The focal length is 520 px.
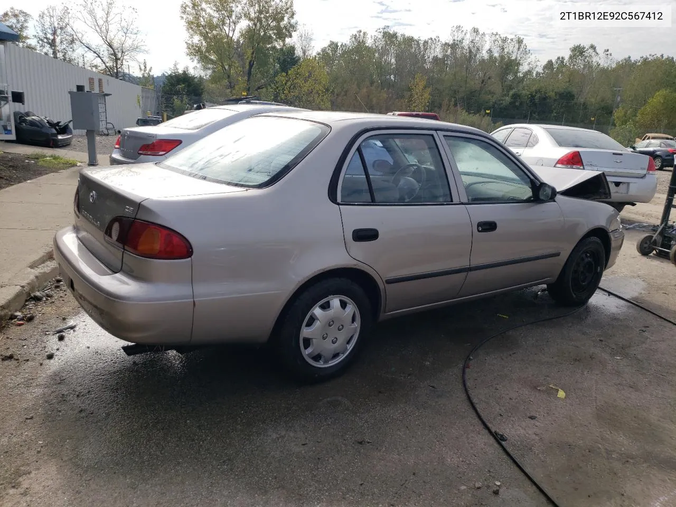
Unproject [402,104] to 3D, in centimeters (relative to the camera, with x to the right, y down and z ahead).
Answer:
(484, -1111, 3869)

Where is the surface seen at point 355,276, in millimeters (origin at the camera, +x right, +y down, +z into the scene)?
(113, 146, 3295)

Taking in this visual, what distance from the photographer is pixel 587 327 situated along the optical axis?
15.1 feet

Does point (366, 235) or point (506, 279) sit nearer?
point (366, 235)

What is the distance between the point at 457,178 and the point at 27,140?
50.3ft

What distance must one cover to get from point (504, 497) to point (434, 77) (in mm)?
56660

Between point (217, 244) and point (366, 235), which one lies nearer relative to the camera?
point (217, 244)

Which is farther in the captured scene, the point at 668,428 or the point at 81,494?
the point at 668,428

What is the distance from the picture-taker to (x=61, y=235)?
348 centimetres

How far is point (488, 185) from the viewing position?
4.12 metres

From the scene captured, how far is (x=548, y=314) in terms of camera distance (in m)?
4.84

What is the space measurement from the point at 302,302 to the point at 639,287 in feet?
15.2

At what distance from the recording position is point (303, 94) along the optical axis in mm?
35906

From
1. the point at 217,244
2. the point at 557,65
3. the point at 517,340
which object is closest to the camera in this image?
the point at 217,244

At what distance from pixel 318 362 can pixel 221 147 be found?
1.62 m

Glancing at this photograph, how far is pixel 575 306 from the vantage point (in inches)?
195

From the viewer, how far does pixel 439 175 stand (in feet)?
12.3

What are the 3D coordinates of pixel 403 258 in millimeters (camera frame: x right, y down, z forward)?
(430, 33, 3416)

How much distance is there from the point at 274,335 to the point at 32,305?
248 cm

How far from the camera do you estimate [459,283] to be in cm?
387

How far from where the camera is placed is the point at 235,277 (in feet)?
8.97

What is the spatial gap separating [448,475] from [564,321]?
8.64 feet

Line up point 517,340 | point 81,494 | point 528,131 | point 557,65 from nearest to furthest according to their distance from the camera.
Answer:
point 81,494 < point 517,340 < point 528,131 < point 557,65
